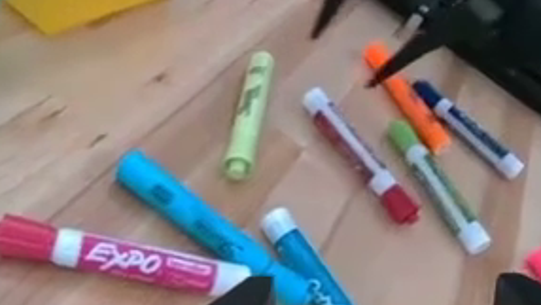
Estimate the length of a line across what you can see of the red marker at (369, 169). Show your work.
True size ≈ 11.8 cm
Edge pixels: (307, 95), (413, 221)
Size in pixels = sqrt((413 - 307)^2 + (221 - 95)^2) = 165 px
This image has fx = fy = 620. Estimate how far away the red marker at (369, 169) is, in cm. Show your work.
Distance = focal length * true size / size in pixels = 620 * 11.8 / 165 = 44.3 cm
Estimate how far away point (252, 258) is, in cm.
32.2
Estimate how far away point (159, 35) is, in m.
0.425
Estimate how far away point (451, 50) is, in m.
0.654
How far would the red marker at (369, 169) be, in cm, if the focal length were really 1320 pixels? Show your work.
Distance = focal length * true size / size in pixels = 1320 * 11.8 / 165 = 94.4 cm
